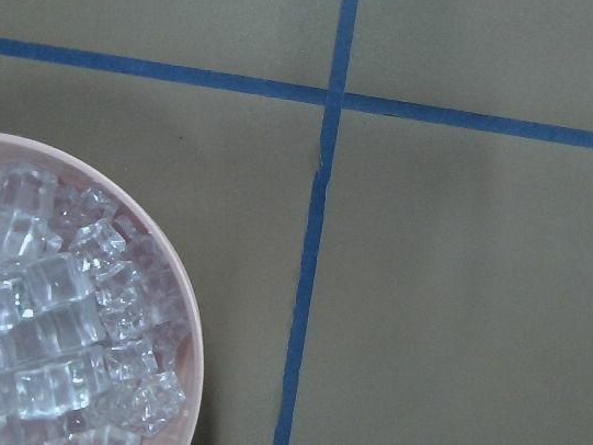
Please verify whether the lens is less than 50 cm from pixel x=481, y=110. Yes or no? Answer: Yes
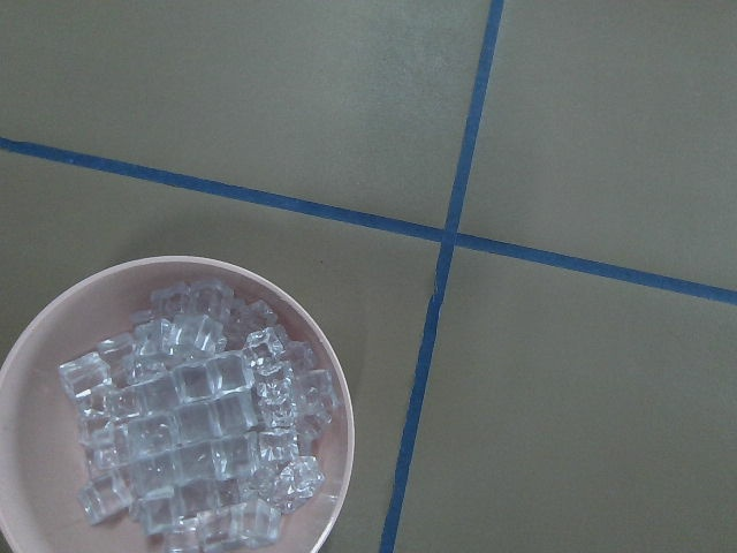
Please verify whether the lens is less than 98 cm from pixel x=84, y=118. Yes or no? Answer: Yes
